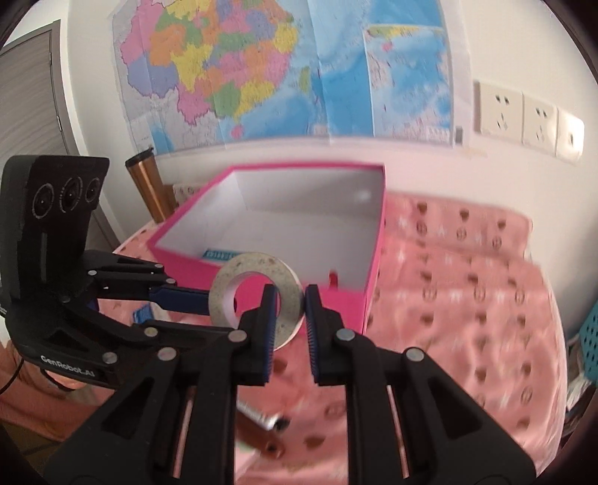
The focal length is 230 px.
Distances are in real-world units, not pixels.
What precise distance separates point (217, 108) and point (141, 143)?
1.328ft

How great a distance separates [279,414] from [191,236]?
301mm

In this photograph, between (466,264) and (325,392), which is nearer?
(325,392)

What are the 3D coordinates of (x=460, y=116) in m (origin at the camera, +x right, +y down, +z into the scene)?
(0.257, -0.177, 0.240)

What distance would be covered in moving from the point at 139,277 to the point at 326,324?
0.129m

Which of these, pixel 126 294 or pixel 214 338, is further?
pixel 126 294

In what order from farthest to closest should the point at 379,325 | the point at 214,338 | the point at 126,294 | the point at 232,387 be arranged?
1. the point at 379,325
2. the point at 126,294
3. the point at 214,338
4. the point at 232,387

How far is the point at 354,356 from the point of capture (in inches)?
2.65

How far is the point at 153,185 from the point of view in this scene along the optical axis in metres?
0.509

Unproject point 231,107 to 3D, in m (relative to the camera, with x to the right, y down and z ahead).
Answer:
(-0.119, -0.261, 0.411)

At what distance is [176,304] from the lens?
137 mm

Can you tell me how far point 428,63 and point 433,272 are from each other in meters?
0.311

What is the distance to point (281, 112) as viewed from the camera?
1.239 feet

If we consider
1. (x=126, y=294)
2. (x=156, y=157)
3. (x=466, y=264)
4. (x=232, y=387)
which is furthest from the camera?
(x=156, y=157)

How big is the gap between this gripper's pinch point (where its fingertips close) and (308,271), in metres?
0.199

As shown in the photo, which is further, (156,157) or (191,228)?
(156,157)

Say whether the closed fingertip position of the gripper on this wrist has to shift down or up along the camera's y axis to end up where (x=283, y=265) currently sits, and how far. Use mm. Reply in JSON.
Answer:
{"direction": "up", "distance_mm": 19}

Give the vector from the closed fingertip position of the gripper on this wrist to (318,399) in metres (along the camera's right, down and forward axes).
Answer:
(0.028, 0.129, 0.056)

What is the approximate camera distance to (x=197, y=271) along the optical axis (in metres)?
0.247

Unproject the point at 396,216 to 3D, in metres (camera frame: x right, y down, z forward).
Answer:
(0.183, -0.029, 0.365)

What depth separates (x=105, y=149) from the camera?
80.5 centimetres

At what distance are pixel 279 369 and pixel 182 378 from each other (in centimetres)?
19.0

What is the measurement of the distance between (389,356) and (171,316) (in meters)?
0.325

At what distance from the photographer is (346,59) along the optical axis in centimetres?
27.1

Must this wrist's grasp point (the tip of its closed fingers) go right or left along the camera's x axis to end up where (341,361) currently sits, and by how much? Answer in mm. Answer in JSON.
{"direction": "right", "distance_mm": 17}

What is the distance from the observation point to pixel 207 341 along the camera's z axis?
102 mm

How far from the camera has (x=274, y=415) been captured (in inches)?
6.52
